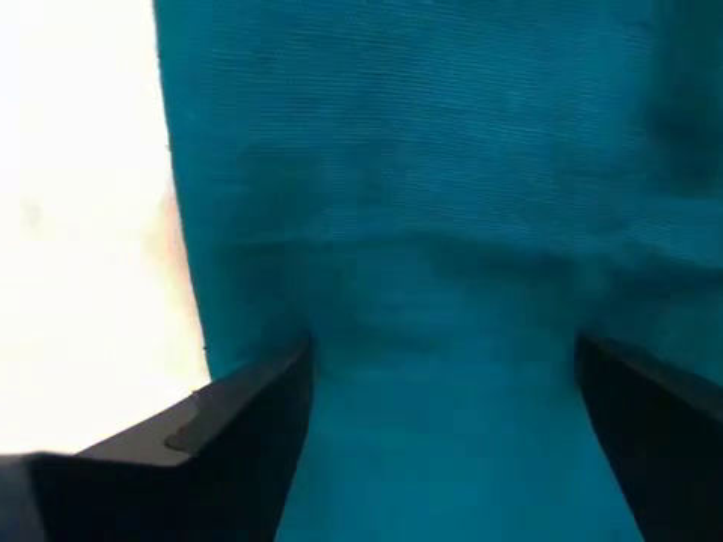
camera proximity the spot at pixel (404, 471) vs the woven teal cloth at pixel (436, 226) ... the woven teal cloth at pixel (436, 226)
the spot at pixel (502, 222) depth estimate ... 9.4 centimetres
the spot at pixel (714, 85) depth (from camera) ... 8.4 centimetres
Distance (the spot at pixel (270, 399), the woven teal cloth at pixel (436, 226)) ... 4.4 centimetres
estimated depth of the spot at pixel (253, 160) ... 9.2 centimetres
